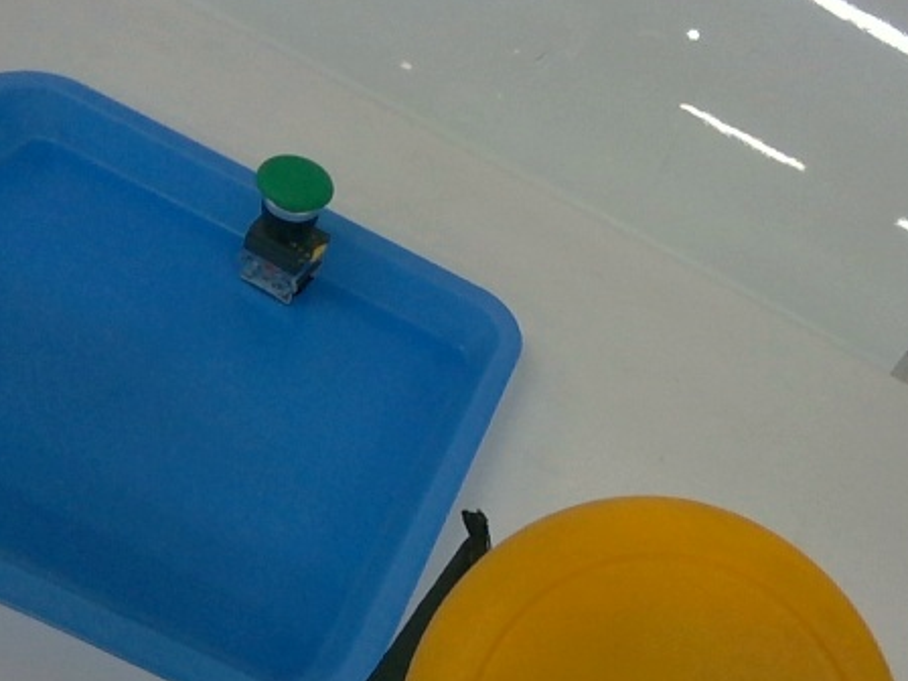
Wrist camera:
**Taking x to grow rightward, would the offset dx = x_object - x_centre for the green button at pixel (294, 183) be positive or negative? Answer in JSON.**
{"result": "negative"}

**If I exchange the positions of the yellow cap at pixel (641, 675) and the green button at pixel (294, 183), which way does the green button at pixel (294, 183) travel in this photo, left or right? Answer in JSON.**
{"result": "right"}

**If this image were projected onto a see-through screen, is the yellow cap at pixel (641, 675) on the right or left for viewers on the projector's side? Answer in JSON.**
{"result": "right"}

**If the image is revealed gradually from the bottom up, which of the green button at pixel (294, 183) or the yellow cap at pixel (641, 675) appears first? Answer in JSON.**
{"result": "the yellow cap"}

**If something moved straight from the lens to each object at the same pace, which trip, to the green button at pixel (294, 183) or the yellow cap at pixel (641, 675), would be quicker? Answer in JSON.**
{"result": "the yellow cap"}

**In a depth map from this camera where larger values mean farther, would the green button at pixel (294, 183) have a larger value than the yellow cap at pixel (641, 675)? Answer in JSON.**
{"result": "yes"}

